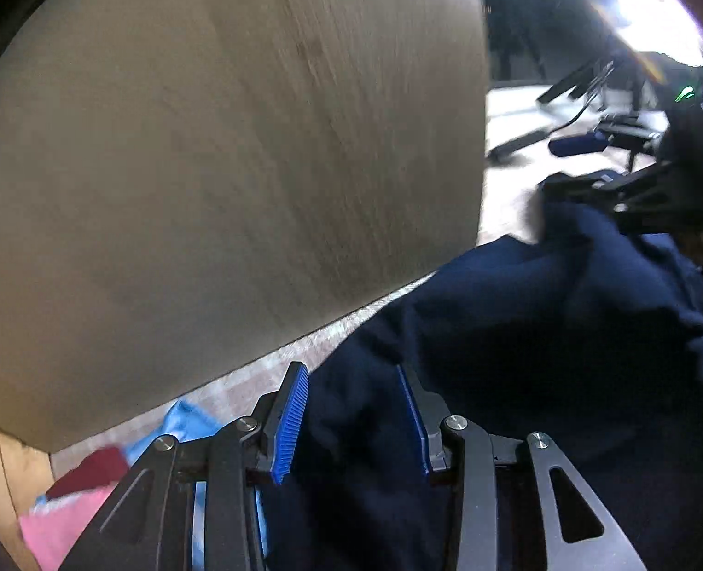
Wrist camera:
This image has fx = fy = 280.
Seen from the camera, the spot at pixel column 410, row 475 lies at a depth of 0.122 m.
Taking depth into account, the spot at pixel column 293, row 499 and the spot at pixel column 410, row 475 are 0.068 m apart.
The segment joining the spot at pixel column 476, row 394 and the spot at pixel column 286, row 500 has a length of 0.122 m.
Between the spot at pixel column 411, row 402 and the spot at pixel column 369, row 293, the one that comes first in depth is the spot at pixel column 411, row 402.
